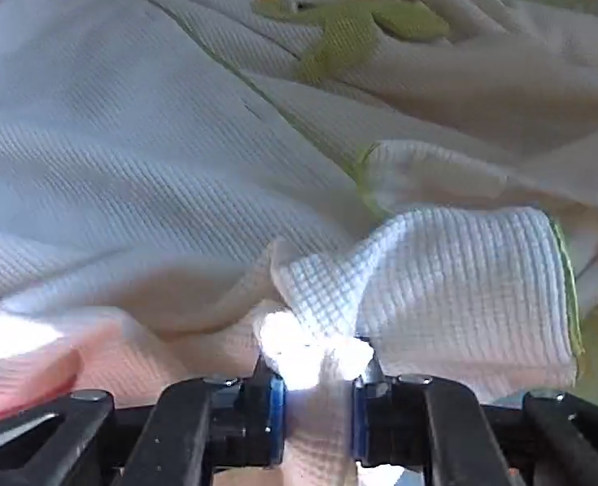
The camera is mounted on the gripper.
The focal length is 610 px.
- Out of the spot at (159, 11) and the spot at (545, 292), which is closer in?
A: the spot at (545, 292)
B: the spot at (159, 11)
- A
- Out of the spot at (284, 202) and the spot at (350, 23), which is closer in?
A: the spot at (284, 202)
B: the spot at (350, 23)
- A
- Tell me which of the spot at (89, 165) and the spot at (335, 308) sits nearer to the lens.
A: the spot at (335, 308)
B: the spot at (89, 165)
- A
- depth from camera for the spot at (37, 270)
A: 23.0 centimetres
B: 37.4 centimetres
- A
